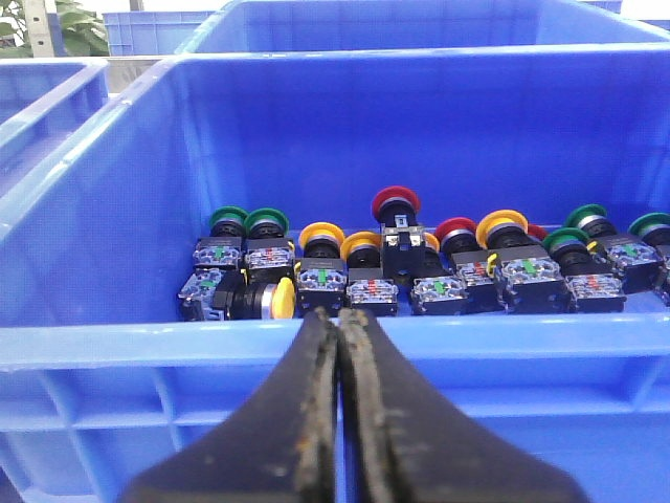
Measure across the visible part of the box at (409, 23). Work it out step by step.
True span ≈ 41.3 cm
Endpoints: (200, 26), (626, 21)
Span in the image = sqrt((626 - 200)^2 + (26 - 21)^2) = 426 px
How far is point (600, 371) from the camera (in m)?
0.145
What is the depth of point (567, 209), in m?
0.461
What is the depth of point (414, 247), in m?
0.368
